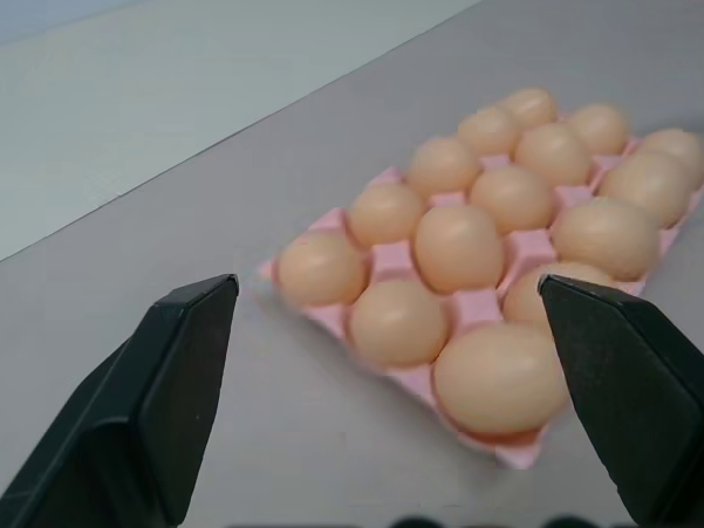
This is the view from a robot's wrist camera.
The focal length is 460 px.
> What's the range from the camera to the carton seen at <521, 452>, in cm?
14.9 cm
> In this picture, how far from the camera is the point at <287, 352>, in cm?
20.6 cm
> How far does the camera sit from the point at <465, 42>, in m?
0.466 m
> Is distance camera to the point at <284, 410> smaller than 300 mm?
yep
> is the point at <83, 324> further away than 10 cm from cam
yep
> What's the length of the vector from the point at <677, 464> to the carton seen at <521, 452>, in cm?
9.2 cm
